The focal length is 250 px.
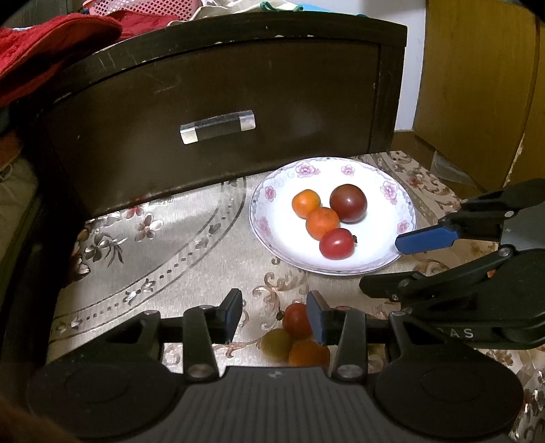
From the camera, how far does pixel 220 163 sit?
0.32 metres

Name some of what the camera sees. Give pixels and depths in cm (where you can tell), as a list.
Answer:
- red cherry tomato (336, 243): 23.1 cm
- white flowered plate (392, 191): 27.6 cm
- dark red tomato (348, 203): 25.2 cm
- wooden cabinet (484, 85)

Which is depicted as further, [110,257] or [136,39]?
[110,257]

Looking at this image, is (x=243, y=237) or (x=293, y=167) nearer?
(x=243, y=237)

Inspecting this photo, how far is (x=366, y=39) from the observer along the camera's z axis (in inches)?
9.19

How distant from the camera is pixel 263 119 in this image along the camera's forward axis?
29.6 centimetres

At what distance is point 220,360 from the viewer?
0.625 feet

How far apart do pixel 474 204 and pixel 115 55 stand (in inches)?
14.24

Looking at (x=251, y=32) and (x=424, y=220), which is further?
(x=424, y=220)

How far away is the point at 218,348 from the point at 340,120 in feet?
1.04

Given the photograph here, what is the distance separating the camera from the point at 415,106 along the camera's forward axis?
0.74 meters

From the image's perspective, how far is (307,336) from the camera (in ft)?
0.62

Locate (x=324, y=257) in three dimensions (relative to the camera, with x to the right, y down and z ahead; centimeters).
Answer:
(4.8, 2.0, 24.0)

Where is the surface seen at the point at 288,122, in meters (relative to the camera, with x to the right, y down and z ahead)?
(0.019, -0.148, 0.307)

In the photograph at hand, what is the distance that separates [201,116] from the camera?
0.27m

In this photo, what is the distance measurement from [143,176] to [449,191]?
43.7 centimetres

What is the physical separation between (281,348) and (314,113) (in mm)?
282

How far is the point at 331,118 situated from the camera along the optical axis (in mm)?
317
